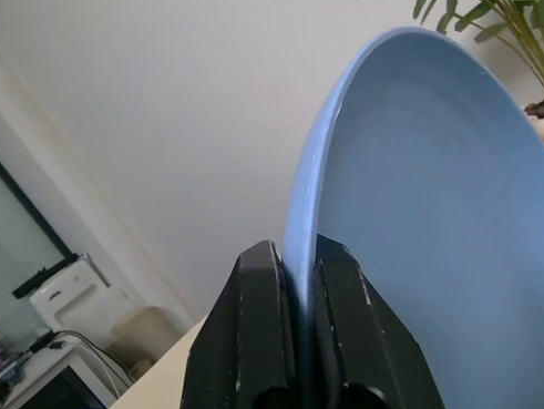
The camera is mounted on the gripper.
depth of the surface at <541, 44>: 0.495 metres
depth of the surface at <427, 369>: 0.063 metres
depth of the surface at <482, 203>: 0.191 metres
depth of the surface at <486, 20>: 0.516 metres
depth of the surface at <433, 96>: 0.166 metres
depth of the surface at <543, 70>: 0.488 metres
